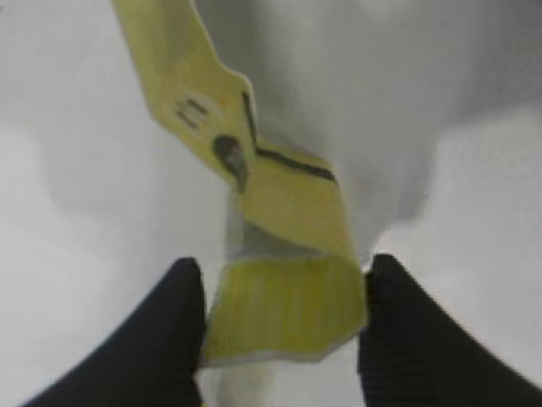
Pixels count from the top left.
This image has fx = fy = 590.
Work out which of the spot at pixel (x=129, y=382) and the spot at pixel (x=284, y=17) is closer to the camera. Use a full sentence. Comparing the spot at pixel (x=129, y=382) with the spot at pixel (x=284, y=17), the nearer to the camera is the spot at pixel (x=129, y=382).
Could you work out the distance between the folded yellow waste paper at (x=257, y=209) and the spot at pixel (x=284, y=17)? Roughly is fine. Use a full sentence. The folded yellow waste paper at (x=257, y=209) and the spot at pixel (x=284, y=17) are 0.04 metres apart.
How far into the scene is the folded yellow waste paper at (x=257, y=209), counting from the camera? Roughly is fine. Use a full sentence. The folded yellow waste paper at (x=257, y=209) has a depth from the camera of 0.12 metres.
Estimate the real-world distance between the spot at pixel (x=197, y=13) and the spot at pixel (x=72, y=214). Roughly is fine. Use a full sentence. As the crow flies, the spot at pixel (x=197, y=13) to the spot at pixel (x=72, y=214) is 0.05 metres.
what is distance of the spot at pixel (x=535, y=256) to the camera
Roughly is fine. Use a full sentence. Looking through the camera, the spot at pixel (x=535, y=256) is about 0.13 metres away.
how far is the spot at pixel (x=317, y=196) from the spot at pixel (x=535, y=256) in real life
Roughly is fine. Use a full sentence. In the real scene, the spot at pixel (x=535, y=256) and the spot at pixel (x=317, y=196) are separated by 0.05 metres, point to point.
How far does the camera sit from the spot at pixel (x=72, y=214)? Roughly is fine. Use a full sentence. The distance between the lens and the spot at pixel (x=72, y=214) is 0.14 metres.
